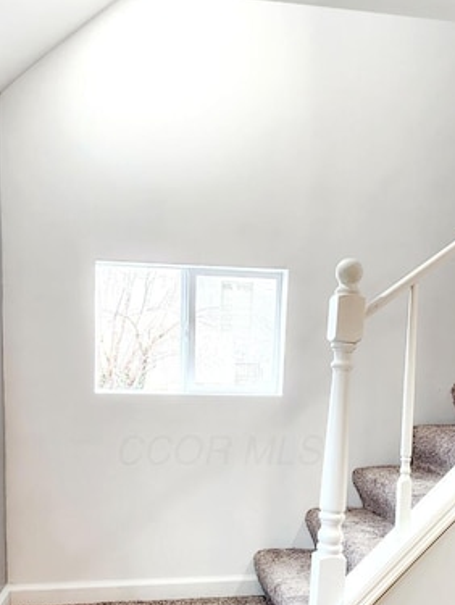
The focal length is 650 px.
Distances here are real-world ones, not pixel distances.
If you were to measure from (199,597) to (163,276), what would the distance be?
1367 mm

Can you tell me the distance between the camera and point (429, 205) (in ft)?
9.53

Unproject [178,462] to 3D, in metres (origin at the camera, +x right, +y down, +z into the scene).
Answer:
(-0.21, 0.68, 2.62)

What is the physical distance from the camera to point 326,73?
287cm

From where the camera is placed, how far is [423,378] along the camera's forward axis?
112 inches

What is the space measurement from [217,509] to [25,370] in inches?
38.2

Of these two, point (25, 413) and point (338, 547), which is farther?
point (25, 413)

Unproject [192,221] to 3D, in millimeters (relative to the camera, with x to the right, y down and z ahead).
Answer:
(-141, -291, 2715)

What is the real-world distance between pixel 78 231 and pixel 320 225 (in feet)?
3.21

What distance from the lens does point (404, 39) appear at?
297 cm

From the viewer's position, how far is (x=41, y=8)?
7.98 ft

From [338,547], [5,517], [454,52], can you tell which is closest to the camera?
[338,547]

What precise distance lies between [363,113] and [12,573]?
238 centimetres

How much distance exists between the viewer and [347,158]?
2.85 m

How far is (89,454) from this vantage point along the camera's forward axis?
101 inches

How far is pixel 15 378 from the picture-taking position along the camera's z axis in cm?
256

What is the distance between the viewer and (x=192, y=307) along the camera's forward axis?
2730 mm

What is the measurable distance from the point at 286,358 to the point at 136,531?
3.16 feet

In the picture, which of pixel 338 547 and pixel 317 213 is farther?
pixel 317 213

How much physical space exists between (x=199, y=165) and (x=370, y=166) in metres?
0.71

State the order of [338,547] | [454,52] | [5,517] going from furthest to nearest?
[454,52] > [5,517] > [338,547]

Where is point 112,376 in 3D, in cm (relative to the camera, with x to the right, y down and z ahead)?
(-48, 32, 267)
